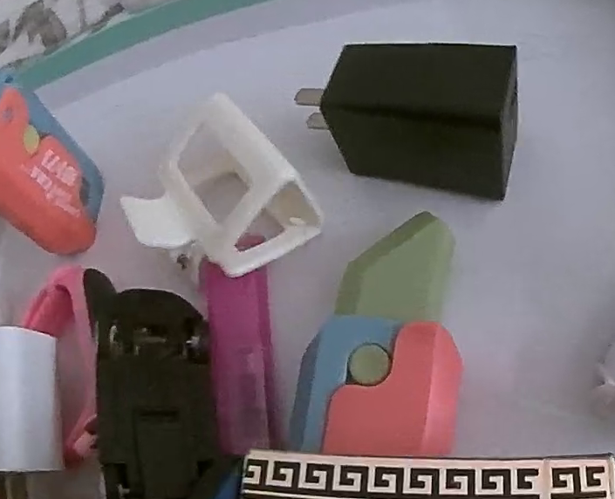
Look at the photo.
Operator: How far is it from the spot at pixel (322,85) over to the spot at pixel (3,488)? (in meters)
Robot: 0.178
Operator: Quick check: how far is the spot at pixel (511,198) from the spot at pixel (353,247)? (in meters)
Robot: 0.051
Operator: How much farther away does the spot at pixel (322,85) sit than the spot at pixel (3,488)? (in meters)
Robot: 0.057
Operator: Which is nearest the camera out of the spot at pixel (108,202) and the spot at pixel (511,198)?
Robot: spot at pixel (511,198)
Operator: Quick check: how far is the spot at pixel (187,461) from the spot at pixel (271,156)? (in meters)
Robot: 0.084
Operator: what is distance of the spot at pixel (271,156) to the camera
(in meters)
Robot: 0.147
Operator: Depth estimate for the spot at pixel (187,461), please. (in meters)
Robot: 0.130
Operator: Camera distance of the spot at pixel (353,247)? (in meters)
Robot: 0.166
